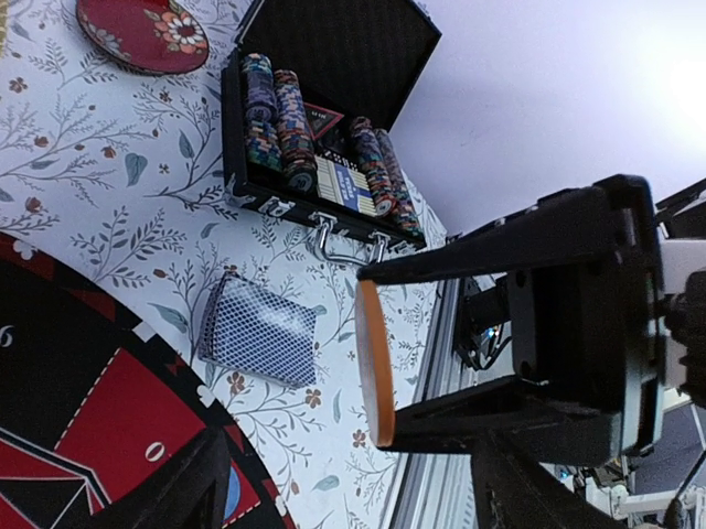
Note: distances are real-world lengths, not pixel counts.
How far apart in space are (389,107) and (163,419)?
534 mm

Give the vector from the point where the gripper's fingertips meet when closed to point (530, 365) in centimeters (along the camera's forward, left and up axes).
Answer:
(4.6, -7.4, 0.8)

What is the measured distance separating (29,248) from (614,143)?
2.607ft

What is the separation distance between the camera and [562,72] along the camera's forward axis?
0.512m

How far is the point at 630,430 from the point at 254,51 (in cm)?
47.0

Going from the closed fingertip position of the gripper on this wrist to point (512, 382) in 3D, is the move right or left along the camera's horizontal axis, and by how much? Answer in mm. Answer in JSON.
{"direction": "right", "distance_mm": 64}

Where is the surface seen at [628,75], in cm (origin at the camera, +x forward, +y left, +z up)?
(46.7, -47.6, 31.5)

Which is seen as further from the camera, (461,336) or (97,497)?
(461,336)

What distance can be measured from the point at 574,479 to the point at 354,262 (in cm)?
79.5

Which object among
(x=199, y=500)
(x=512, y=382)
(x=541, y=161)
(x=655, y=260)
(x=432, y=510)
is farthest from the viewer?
(x=541, y=161)

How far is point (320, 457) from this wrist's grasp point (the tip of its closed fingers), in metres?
0.209

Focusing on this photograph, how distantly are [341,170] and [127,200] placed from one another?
9.92 inches

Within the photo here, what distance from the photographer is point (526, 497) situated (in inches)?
2.39

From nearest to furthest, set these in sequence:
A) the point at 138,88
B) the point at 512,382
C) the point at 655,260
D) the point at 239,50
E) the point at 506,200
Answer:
the point at 655,260
the point at 512,382
the point at 138,88
the point at 239,50
the point at 506,200

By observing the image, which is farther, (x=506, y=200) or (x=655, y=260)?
(x=506, y=200)

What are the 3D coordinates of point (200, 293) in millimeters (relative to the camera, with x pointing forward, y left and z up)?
(259, 109, -25)

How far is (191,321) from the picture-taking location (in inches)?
9.57

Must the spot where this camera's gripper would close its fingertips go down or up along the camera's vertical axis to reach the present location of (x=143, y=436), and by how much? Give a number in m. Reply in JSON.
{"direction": "down", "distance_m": 0.052}

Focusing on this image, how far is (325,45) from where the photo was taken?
44.4 cm

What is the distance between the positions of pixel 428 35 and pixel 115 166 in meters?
0.516

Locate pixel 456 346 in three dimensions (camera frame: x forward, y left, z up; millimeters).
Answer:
(518, -153, -125)

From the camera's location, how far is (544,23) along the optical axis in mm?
477

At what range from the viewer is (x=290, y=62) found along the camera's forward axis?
42.7 cm

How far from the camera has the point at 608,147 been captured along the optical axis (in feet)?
1.803

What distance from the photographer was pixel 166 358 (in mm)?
214

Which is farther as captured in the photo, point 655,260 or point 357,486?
point 357,486

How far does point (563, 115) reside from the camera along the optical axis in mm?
552
